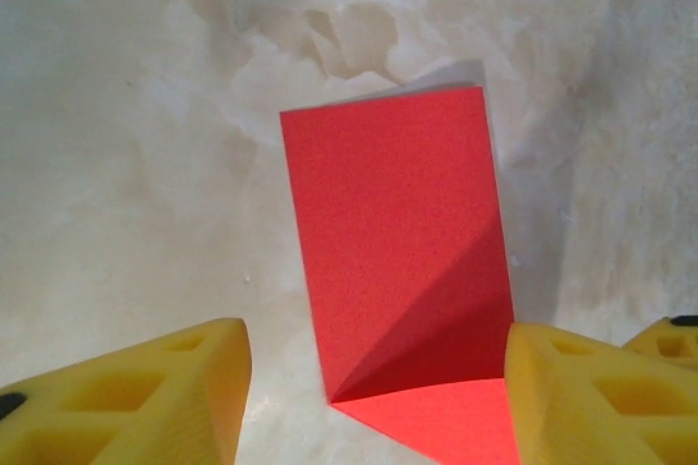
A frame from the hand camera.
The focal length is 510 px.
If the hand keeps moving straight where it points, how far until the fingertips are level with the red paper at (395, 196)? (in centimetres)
8.7 centimetres

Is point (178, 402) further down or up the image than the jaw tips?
down

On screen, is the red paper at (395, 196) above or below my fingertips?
above

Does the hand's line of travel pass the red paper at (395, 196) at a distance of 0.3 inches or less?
no

